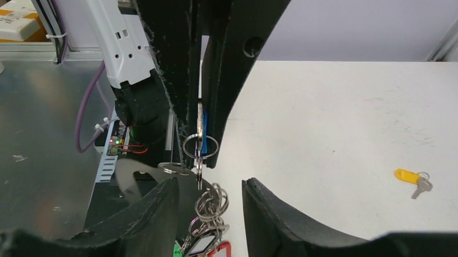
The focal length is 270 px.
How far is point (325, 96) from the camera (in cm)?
61.6
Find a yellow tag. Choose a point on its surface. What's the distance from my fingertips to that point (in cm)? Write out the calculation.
Where the fingertips would meet: pixel (210, 183), depth ≈ 14.9 cm
Yellow tag: pixel (404, 174), depth ≈ 48.5 cm
Forward = object depth − fingertip depth = 48.5 − 14.9 = 33.6 cm
Right of the fingertips ≈ 34.9 cm
Down from the fingertips ≈ 2.4 cm
Straight-line distance = √(forward² + right² + down²) = √(33.6² + 34.9² + 2.4²) = 48.5 cm
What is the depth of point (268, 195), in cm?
11.4
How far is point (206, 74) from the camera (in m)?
0.120
